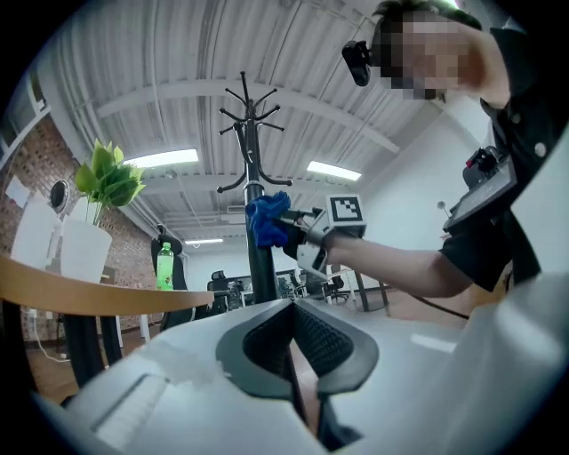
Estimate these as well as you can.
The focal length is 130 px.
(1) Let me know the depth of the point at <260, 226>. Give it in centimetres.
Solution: 25
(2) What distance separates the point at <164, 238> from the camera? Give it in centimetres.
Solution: 75
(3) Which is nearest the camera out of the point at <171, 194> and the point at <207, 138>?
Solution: point at <207, 138>
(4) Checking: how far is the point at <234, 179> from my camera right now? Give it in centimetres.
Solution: 249
